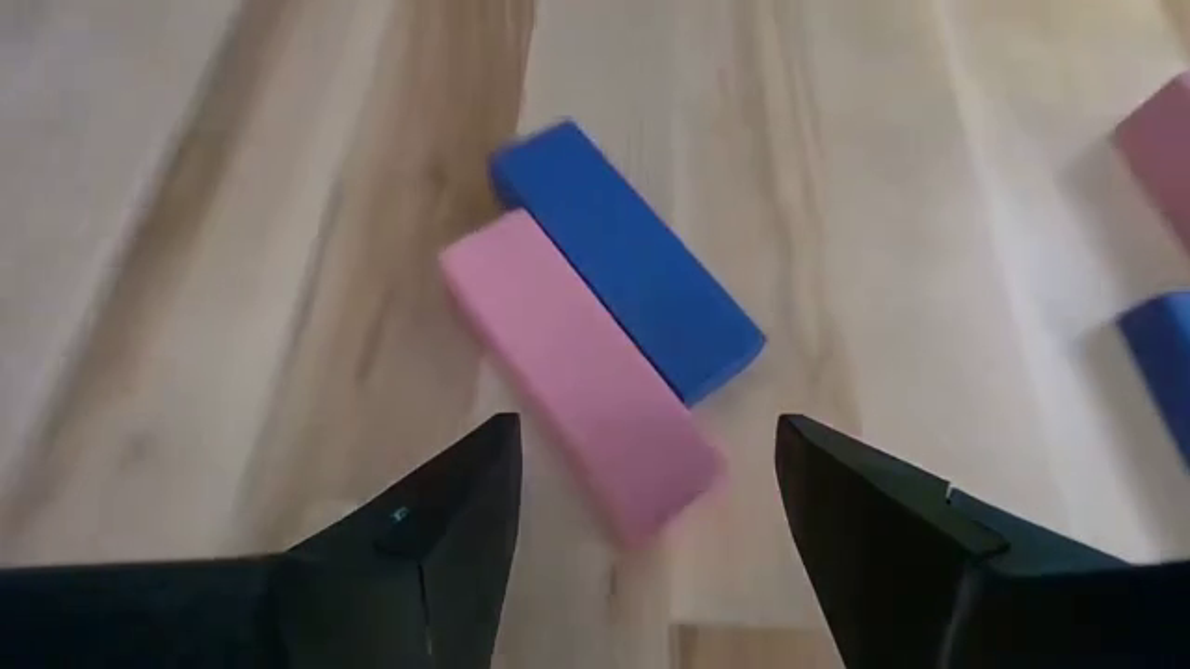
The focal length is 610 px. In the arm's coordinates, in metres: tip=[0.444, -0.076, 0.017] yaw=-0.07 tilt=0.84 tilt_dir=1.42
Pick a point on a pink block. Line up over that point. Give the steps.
Pink block: at (579, 404)
Where the gripper would land: (658, 453)
Offset right in the picture ≈ -0.016 m
Offset up in the picture ≈ 0.009 m
Picture right, in the arm's axes = (cos(yaw), sin(yaw)) = (cos(-0.07), sin(-0.07)) = (0.998, -0.070)
Picture up, in the arm's axes = (-sin(yaw), cos(yaw)) = (0.070, 0.998)
Move = offset right · picture right + offset up · picture up = -0.016 · (0.998, -0.070) + 0.009 · (0.070, 0.998) = (-0.015, 0.010) m
New position = tip + move = (0.444, -0.076) + (-0.015, 0.010) = (0.429, -0.066) m
Distance to move = √((-0.015)² + 0.010²) = 0.018 m
Lined up already (within 0.02 m)? 0.018 < 0.02, so yes
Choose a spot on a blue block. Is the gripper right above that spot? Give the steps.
Blue block: at (629, 288)
Where the gripper would land: (658, 453)
Offset right in the picture ≈ -0.006 m
Offset up in the picture ≈ 0.037 m
Picture right, in the arm's axes = (cos(yaw), sin(yaw)) = (cos(-0.07), sin(-0.07)) = (0.998, -0.070)
Picture up, in the arm's axes = (-sin(yaw), cos(yaw)) = (0.070, 0.998)
Move = offset right · picture right + offset up · picture up = -0.006 · (0.998, -0.070) + 0.037 · (0.070, 0.998) = (-0.003, 0.037) m
New position = tip + move = (0.444, -0.076) + (-0.003, 0.037) = (0.441, -0.039) m
Distance to move = √((-0.003)² + 0.037²) = 0.037 m
Lined up (within 0.02 m)? 0.037 ≥ 0.02, so no
